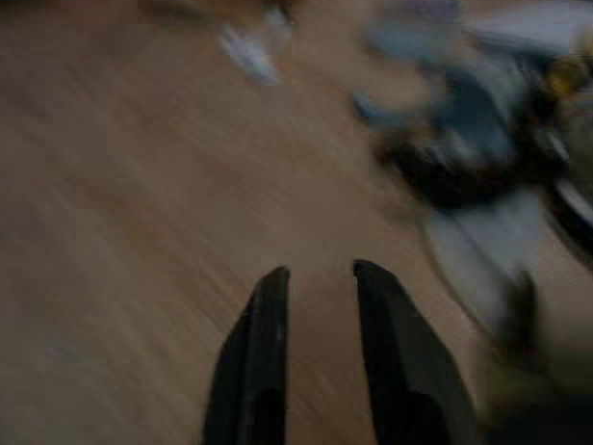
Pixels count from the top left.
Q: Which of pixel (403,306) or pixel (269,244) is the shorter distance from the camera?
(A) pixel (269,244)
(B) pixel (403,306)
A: B
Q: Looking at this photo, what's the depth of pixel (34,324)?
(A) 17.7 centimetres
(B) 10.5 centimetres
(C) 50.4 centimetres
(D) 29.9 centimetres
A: A
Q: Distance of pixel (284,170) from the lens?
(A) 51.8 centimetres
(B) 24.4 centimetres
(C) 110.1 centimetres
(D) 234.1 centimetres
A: B
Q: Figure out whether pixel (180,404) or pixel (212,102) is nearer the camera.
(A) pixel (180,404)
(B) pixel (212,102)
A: A
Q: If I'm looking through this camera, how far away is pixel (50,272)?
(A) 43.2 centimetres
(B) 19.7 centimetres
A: B
